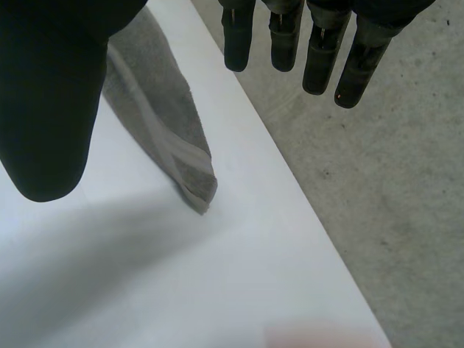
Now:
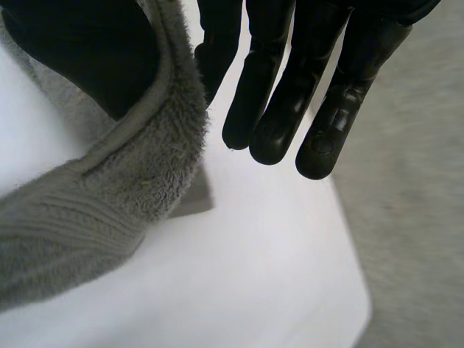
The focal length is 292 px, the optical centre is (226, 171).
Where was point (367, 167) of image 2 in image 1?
[354, 207]
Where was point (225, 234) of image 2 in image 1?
[236, 311]
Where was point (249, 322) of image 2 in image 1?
out of view
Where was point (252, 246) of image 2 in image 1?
[265, 316]
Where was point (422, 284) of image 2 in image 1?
[437, 317]
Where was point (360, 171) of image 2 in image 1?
[348, 212]
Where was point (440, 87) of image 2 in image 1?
[401, 124]
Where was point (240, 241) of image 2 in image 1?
[252, 315]
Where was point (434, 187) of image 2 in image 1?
[421, 217]
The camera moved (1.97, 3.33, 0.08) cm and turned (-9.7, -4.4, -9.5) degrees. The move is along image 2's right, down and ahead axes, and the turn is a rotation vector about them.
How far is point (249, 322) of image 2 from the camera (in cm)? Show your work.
Same point in image 1: out of view, so can't triangulate
Estimated depth ≈ 40.3 cm
